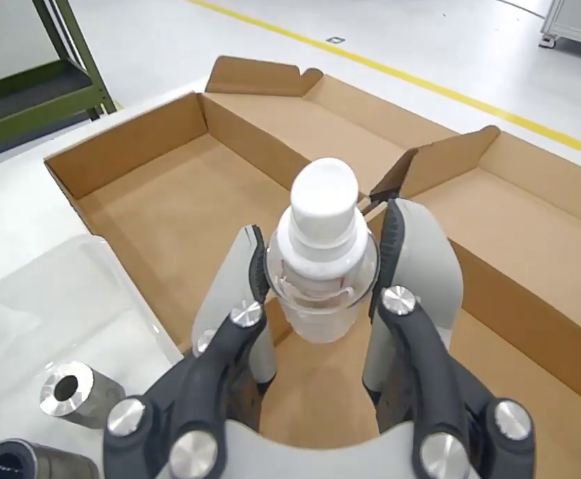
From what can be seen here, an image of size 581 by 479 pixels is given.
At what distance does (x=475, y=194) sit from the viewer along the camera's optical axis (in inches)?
13.58

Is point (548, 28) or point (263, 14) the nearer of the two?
point (548, 28)

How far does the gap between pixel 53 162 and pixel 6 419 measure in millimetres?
267

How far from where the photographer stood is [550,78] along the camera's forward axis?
1.74 metres

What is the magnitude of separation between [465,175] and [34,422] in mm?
483

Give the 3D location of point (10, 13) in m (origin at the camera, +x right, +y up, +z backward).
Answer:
(-1.227, 0.982, -1.471)

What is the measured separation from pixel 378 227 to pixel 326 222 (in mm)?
231

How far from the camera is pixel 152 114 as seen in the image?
0.45 metres

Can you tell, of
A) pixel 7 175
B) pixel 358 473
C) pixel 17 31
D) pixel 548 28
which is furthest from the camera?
pixel 548 28

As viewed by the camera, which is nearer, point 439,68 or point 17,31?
point 17,31

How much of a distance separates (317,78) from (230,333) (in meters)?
0.59

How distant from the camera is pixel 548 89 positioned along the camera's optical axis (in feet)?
5.46

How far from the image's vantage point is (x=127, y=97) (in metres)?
1.91

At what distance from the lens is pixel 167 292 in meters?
0.35

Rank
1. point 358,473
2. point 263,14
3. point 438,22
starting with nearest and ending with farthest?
point 358,473 → point 438,22 → point 263,14

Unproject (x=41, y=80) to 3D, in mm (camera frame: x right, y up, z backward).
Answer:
(-825, 526, -1148)

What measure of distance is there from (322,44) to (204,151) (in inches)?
84.56

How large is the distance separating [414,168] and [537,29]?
3107 millimetres

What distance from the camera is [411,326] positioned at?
0.265 ft

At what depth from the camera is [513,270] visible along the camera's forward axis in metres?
0.25

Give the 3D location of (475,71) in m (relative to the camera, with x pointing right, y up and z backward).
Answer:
(1.107, 1.030, -1.858)

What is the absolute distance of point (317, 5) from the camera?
2822 mm

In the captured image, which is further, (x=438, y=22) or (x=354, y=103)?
(x=438, y=22)
